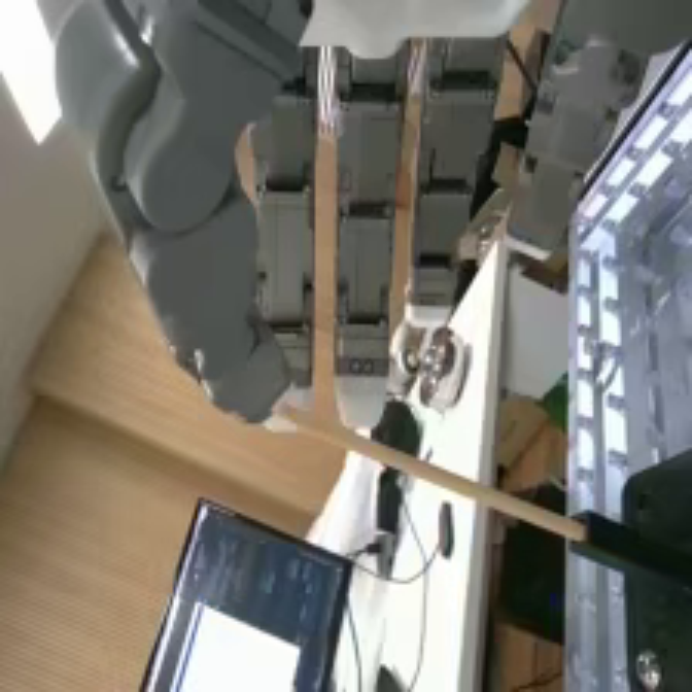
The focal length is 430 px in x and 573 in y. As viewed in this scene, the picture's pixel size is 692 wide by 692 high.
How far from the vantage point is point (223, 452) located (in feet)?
8.173

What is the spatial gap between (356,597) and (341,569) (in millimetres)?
224

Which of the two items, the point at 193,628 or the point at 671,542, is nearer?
the point at 671,542

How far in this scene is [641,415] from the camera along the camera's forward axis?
0.214 meters

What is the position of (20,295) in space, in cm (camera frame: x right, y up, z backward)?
(-180.7, 20.5, -229.4)

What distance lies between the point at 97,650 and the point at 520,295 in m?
2.466

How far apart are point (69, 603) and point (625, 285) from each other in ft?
8.927

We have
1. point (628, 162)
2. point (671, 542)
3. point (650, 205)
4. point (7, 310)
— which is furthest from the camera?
point (7, 310)

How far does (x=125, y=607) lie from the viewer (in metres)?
2.223

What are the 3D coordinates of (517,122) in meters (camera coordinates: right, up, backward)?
(0.842, 0.847, -2.125)

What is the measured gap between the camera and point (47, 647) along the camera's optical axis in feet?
6.879

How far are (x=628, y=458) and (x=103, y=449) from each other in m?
2.797

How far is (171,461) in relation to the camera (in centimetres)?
250.7

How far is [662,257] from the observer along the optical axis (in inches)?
8.93

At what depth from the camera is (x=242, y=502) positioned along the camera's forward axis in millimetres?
2502

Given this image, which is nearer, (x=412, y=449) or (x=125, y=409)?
(x=412, y=449)

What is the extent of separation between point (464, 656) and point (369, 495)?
1.627 ft

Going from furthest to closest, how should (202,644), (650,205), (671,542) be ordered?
1. (202,644)
2. (650,205)
3. (671,542)

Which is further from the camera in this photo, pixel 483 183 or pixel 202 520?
pixel 483 183

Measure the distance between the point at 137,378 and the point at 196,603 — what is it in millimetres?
2048

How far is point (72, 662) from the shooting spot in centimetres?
209.8

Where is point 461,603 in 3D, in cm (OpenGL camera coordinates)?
(13.1, -23.1, -49.7)

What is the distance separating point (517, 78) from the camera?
8.143ft
